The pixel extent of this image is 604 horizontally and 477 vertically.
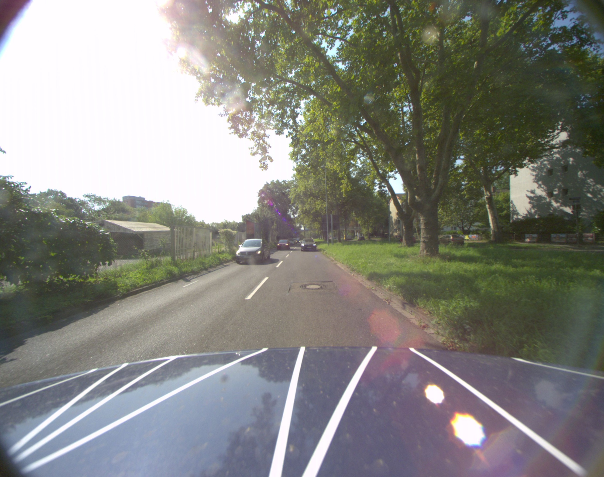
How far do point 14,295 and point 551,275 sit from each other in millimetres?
14179

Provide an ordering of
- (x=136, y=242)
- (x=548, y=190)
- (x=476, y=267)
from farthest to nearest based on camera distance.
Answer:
(x=548, y=190)
(x=136, y=242)
(x=476, y=267)

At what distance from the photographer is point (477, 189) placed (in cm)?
2530

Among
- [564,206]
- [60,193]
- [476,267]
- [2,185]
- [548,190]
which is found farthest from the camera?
[60,193]

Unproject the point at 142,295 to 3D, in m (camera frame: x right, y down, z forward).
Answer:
(-4.96, 1.69, 6.53)

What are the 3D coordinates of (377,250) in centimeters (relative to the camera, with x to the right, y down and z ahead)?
(675, 90, 1932)

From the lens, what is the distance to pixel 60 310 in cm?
478

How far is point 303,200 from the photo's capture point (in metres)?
34.5

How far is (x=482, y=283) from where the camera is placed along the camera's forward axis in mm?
5774

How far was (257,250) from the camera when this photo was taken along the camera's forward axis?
1359 cm

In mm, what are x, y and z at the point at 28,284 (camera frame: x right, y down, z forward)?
(-6265, 991, 4844)

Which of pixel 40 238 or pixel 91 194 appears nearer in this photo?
pixel 40 238

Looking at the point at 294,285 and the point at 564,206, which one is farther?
the point at 564,206

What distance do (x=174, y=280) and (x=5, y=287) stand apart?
4046 millimetres

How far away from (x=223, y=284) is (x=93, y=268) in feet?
12.1

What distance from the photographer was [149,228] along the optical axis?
60.7ft

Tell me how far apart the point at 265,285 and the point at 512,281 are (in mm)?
7468

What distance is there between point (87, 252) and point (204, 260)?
7001 millimetres

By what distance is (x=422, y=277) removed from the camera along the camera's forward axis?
7.20 meters

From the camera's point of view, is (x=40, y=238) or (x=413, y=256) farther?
(x=413, y=256)

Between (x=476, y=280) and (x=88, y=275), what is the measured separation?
11039mm

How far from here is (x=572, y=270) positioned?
22.8ft

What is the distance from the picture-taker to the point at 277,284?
779cm
